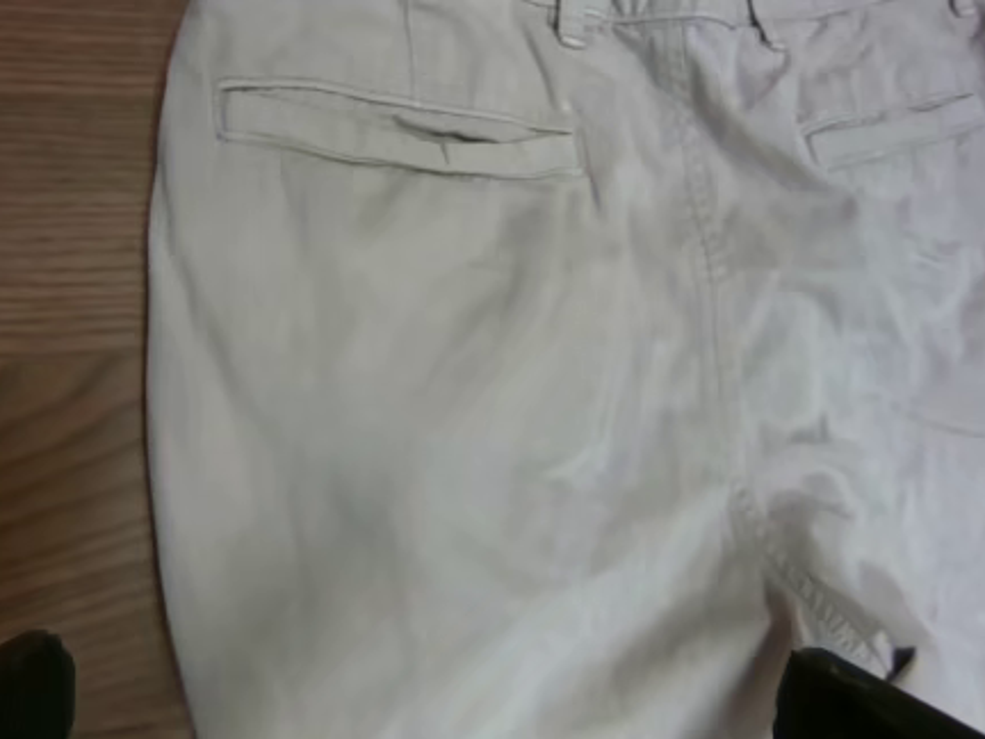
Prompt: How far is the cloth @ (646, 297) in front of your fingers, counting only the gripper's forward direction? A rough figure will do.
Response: 24 centimeters.

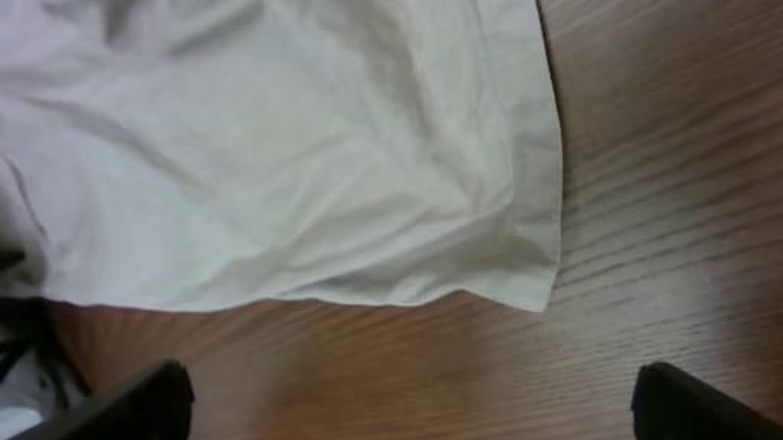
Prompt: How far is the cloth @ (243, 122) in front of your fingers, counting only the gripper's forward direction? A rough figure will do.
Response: 23 centimeters.

